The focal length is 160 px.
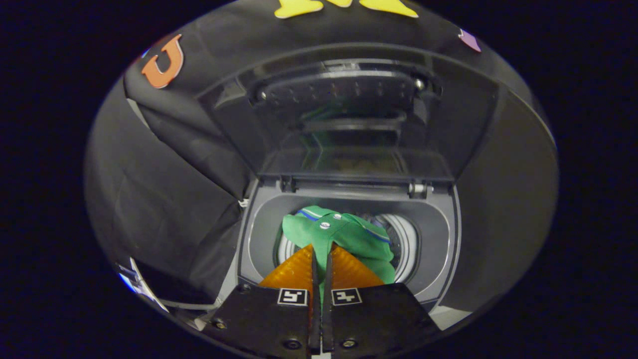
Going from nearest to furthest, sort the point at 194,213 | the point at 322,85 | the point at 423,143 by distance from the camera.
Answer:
the point at 322,85, the point at 423,143, the point at 194,213

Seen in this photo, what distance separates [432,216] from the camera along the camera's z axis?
198 millimetres

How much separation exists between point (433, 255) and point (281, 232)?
0.28m

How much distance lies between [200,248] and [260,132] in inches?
46.52

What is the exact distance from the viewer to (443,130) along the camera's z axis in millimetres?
131

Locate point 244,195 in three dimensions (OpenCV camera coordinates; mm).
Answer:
(-598, 124, 1117)

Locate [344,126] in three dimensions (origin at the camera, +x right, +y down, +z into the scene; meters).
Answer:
(0.022, -0.066, 0.159)

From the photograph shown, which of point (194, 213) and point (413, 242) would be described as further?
point (194, 213)

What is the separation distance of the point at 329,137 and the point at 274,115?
0.07m

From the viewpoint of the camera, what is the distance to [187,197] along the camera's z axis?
66.3cm

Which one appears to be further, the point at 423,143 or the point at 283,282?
the point at 423,143

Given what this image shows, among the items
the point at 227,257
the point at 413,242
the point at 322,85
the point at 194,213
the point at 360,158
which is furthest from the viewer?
the point at 227,257

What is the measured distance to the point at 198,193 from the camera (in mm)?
731

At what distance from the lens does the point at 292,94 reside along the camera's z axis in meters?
0.13

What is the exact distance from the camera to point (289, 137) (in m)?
0.19

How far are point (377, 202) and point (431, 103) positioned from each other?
17.3 cm

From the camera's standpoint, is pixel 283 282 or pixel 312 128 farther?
pixel 312 128

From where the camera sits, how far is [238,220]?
1151 mm

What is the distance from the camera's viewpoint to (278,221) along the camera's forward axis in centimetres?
29.1

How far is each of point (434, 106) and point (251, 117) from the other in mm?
202

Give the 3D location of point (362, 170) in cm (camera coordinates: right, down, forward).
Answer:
(5.3, -1.7, 21.9)

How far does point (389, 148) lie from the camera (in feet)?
0.57

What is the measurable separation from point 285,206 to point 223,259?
1212 mm
